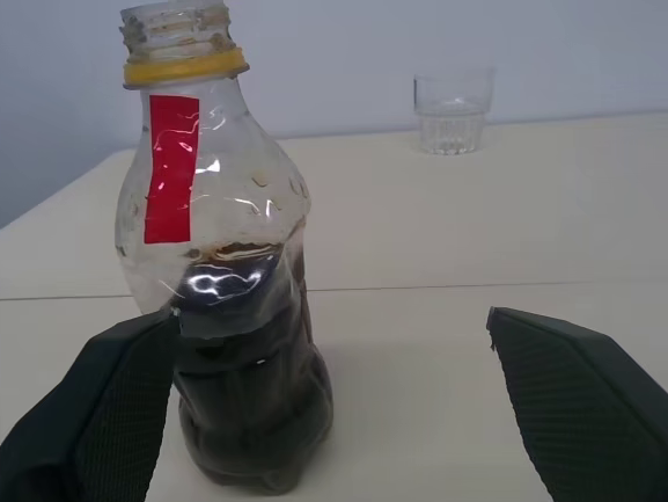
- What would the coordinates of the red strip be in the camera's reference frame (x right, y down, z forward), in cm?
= [-3.1, -4.2, 11.4]
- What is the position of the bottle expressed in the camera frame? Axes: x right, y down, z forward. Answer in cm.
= [-1.9, 3.3, 14.4]
